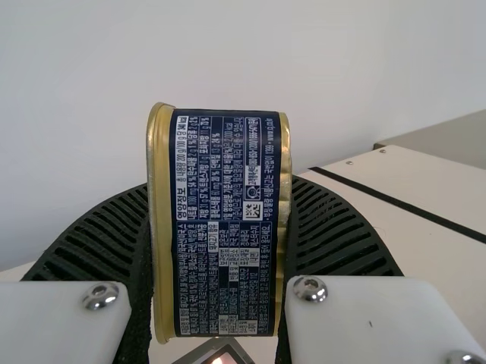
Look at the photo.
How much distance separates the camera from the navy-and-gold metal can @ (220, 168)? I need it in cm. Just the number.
9.6
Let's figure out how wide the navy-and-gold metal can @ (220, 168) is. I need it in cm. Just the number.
4.6
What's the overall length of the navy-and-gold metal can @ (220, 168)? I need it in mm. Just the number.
81
